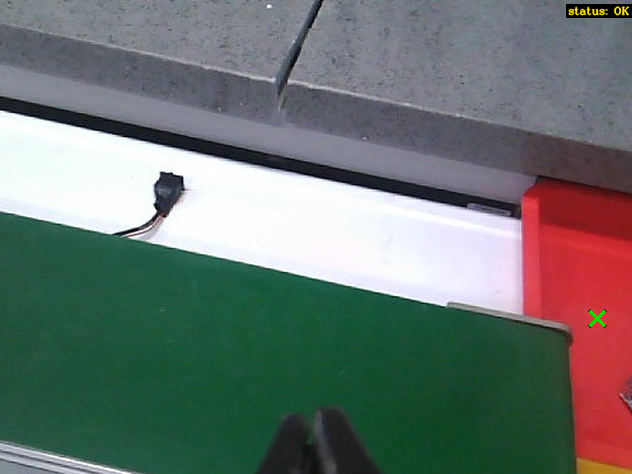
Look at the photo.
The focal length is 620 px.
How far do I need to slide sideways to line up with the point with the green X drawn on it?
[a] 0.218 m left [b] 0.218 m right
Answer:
b
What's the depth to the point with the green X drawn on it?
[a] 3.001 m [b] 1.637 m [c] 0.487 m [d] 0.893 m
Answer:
c
